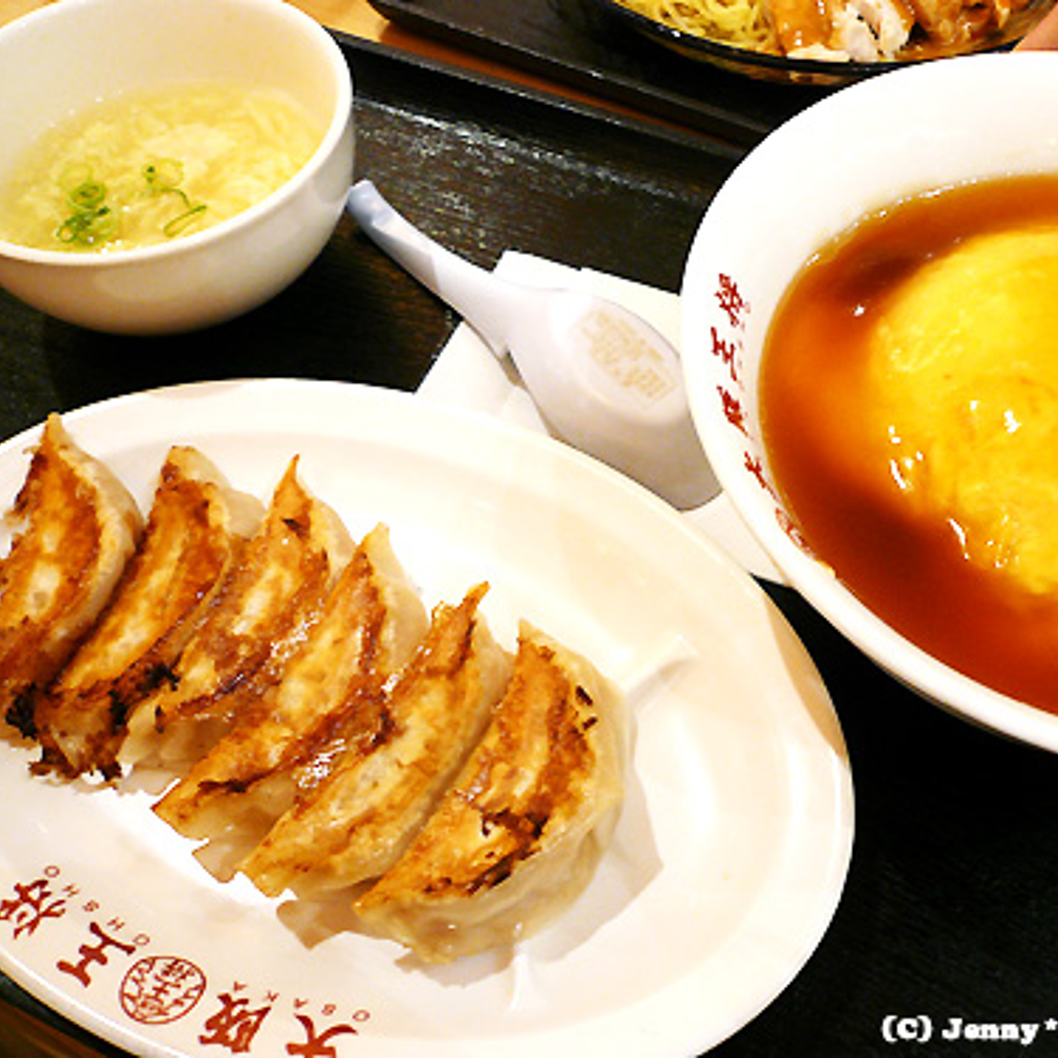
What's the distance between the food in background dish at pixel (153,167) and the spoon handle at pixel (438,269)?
About 9 cm.
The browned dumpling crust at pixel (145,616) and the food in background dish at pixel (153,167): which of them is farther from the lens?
The food in background dish.
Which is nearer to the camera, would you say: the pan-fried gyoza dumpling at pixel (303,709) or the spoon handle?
The pan-fried gyoza dumpling.
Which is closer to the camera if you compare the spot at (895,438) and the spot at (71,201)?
The spot at (895,438).
